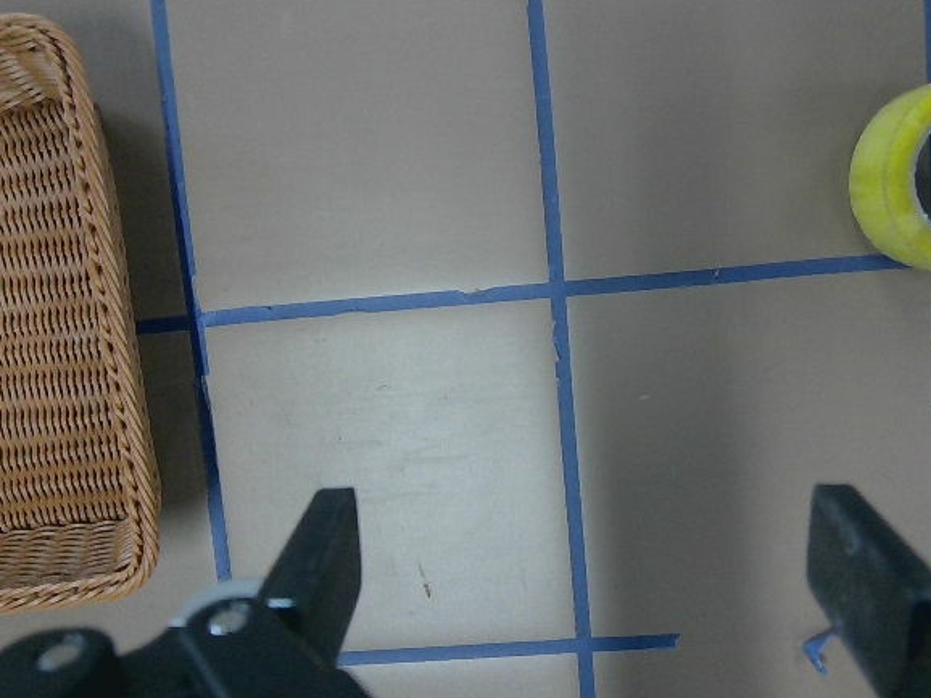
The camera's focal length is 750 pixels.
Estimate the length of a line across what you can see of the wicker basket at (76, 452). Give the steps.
Actual size: about 31.5 cm
Edges: (79, 57), (79, 602)
Size in the image = 602 - 57 = 545 px
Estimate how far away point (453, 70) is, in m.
0.470
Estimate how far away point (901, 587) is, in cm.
10.8
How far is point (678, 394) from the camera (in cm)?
48.2
